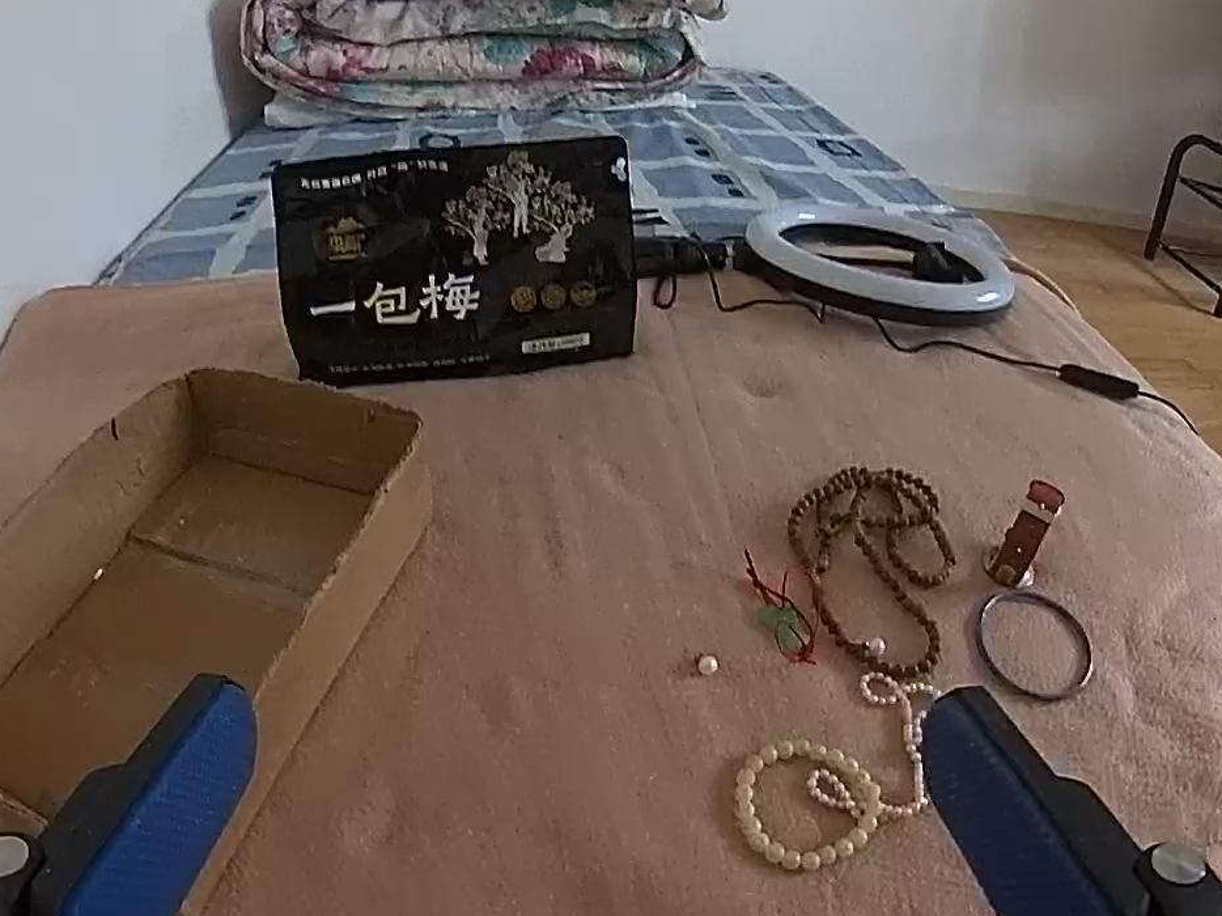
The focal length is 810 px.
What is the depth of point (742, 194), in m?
0.90
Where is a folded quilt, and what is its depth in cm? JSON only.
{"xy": [474, 13], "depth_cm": 108.0}
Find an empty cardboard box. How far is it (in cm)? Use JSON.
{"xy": [52, 576], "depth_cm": 34.3}
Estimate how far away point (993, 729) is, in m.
0.09
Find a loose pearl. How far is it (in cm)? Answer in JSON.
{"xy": [704, 665], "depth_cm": 34.8}
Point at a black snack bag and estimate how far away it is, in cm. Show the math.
Position in the image: (455, 261)
Edges: (277, 276), (636, 245)
Span in the image = √((636 - 277)² + (276 - 245)²) = 360 px
Real span ≈ 23.7 cm
Depth = focal length × real span / span in the image = 810 × 23.7 / 360 = 53.3 cm
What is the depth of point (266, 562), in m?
0.39
